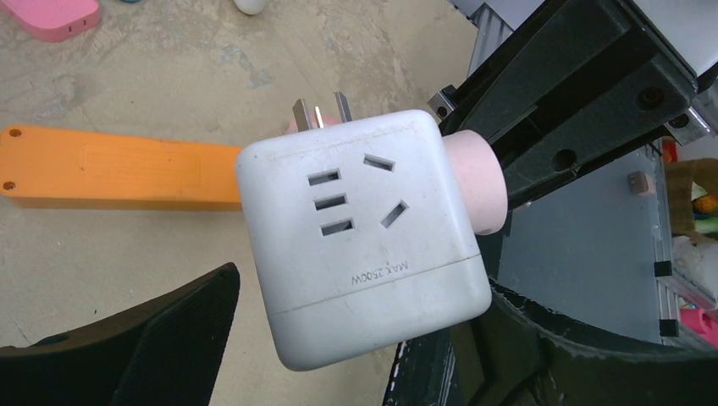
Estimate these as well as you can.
[request] Measured from the gripper's fingertips, which is farther: the white cube adapter @ (372, 274) or the orange power strip?
[reply] the orange power strip
[request] which way do i move the gripper sideways to get away from the pink adapter @ (53, 19)?
[reply] right
[request] Which way, closer to the camera or farther from it, must the pink adapter @ (53, 19) be carried to arrive at the white cube adapter @ (372, 274)?
[reply] closer
[request] To get to the pink adapter @ (53, 19), what vertical direction in the photo does the orange power strip need to move in?
[reply] up
